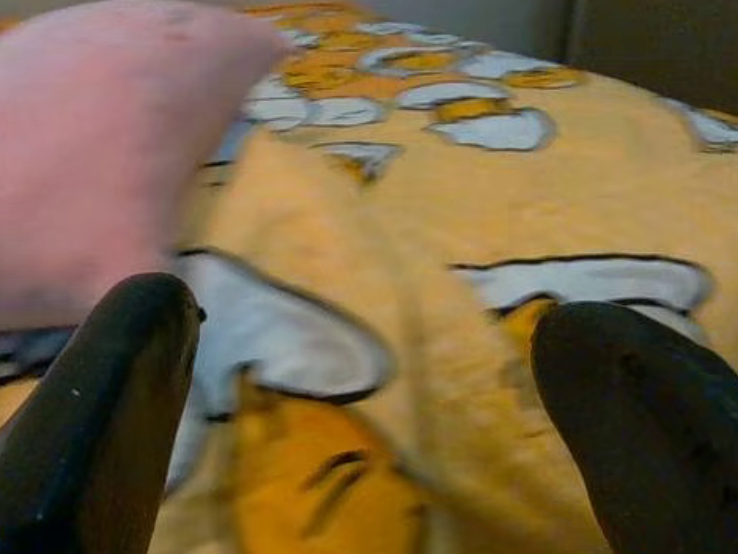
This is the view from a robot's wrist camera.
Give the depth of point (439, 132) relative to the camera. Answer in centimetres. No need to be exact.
67 cm

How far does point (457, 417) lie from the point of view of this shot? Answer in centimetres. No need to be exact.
36 cm

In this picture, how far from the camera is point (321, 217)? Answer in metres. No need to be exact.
0.40 m

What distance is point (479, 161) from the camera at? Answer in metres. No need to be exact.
0.60 m

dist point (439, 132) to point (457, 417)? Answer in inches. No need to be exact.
15 in

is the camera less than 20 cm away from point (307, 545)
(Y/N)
N

